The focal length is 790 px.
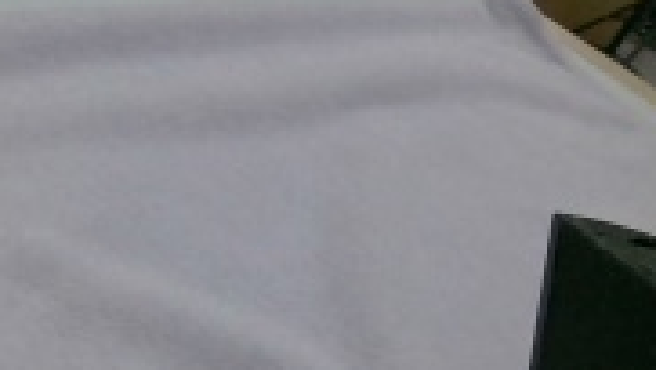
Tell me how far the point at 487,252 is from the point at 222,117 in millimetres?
97

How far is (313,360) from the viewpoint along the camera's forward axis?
0.634 ft

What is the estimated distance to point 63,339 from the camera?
0.16m

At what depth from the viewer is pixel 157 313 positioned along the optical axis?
182 mm

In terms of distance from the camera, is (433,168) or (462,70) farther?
(462,70)

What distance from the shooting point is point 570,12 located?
279.6 cm

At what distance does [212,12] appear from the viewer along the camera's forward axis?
1.070 feet

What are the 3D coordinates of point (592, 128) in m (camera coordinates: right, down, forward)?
(0.121, -0.026, 0.399)

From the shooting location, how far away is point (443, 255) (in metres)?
0.26

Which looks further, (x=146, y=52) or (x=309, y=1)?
(x=309, y=1)

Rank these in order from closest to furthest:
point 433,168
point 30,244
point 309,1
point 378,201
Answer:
point 30,244
point 378,201
point 433,168
point 309,1

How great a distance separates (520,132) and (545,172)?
0.03 metres

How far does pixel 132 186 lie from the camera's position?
0.21 metres

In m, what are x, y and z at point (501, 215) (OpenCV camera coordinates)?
(0.059, 0.011, 0.292)

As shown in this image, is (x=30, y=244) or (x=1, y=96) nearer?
(x=30, y=244)

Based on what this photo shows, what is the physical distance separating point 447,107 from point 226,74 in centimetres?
10.5

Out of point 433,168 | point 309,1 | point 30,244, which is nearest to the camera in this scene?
point 30,244

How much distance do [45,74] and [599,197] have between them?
22.3 centimetres

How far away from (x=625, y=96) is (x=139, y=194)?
327 mm

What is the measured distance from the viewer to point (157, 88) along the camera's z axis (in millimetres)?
261

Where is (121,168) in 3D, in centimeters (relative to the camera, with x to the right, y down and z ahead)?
(-5.9, -0.5, 21.9)

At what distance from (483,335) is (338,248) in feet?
0.15

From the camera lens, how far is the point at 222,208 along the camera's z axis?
225 mm
